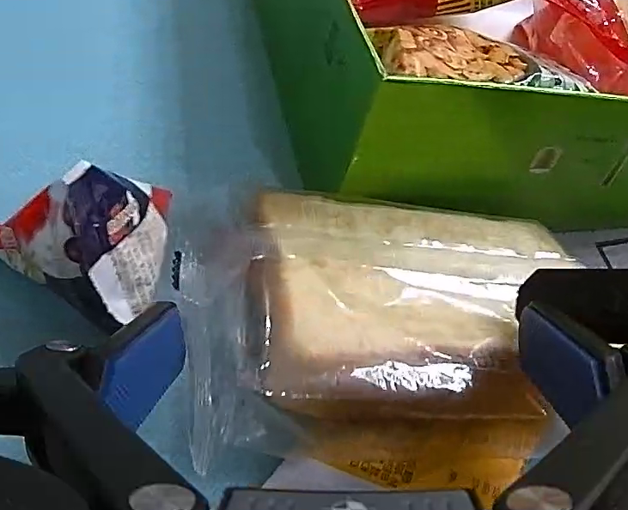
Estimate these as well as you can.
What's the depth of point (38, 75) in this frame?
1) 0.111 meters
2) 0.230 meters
2) 0.230 meters
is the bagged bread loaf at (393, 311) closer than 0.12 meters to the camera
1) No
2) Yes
1) No
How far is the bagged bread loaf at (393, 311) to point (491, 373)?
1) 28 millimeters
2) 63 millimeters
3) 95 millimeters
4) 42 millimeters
1) 28 millimeters
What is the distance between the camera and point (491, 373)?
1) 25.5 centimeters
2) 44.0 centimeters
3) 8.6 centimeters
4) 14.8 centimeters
4) 14.8 centimeters
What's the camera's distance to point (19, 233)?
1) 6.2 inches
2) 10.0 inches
1) 6.2 inches
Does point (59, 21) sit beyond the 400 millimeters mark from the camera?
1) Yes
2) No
2) No
